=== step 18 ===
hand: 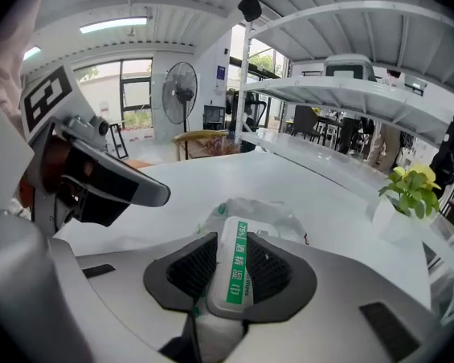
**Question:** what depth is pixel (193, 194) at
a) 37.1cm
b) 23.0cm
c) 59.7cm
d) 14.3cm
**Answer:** b

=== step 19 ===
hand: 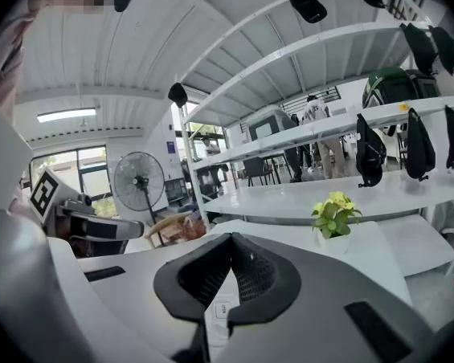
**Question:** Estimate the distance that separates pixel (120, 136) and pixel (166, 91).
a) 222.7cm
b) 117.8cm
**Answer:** a

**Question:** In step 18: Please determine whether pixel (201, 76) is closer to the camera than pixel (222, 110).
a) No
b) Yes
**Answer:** b

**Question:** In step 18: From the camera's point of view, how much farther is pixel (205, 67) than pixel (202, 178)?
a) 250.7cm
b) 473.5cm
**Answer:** a

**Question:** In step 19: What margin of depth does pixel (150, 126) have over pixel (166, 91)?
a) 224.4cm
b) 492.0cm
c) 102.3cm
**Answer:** c

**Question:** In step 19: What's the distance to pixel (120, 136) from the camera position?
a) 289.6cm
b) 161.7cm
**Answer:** a

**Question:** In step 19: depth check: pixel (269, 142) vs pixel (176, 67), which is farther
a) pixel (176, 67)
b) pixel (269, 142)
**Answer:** a

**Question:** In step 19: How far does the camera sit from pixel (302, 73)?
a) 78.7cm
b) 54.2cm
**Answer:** b

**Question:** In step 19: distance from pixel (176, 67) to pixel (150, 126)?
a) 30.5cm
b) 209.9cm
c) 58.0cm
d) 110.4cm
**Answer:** b

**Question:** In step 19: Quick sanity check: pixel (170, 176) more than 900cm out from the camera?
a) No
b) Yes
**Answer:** a

